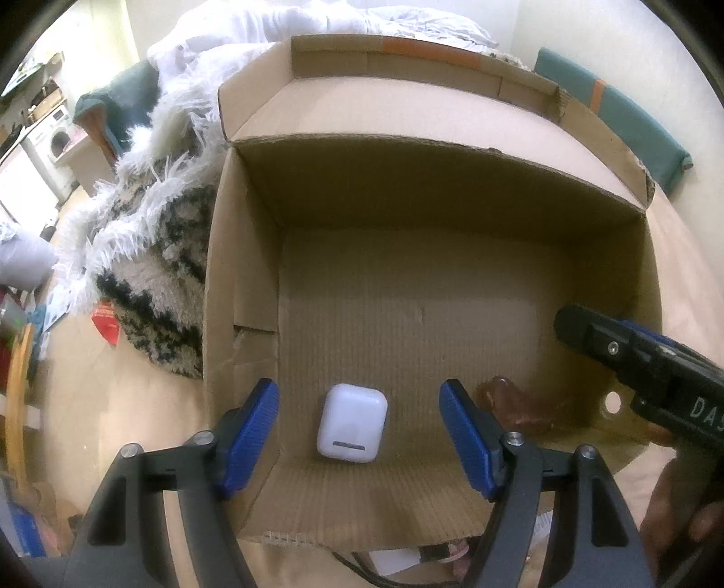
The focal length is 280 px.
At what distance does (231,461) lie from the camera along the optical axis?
0.063 m

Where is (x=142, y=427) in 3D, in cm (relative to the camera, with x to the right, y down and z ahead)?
(-20.1, 11.1, 18.1)

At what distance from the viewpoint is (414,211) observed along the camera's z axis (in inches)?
7.01

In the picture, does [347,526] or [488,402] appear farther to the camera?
[488,402]

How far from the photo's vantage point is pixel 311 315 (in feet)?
0.647

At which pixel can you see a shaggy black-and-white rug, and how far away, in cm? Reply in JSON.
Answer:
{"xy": [150, 253], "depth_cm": 16.5}

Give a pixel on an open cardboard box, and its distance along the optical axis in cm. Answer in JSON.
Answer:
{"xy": [239, 281], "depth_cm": 12.6}

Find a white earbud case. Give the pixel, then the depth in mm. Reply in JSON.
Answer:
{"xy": [352, 423], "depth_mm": 172}

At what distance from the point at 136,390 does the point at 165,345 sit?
2.73 inches

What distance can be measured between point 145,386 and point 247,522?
18.1 centimetres

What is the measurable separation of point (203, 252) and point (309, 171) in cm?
9.3

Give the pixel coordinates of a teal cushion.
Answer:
(634, 118)

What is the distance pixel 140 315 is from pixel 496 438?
23.5 cm

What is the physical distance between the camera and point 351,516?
11.5 cm

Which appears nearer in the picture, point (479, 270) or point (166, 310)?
point (166, 310)

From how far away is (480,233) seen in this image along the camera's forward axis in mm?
209

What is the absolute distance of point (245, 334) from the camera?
132 millimetres

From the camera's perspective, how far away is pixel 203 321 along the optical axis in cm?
9.4

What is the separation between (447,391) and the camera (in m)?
0.096

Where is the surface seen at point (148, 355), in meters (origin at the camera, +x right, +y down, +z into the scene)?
(-0.197, 0.045, 0.202)

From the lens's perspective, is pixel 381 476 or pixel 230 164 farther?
pixel 381 476
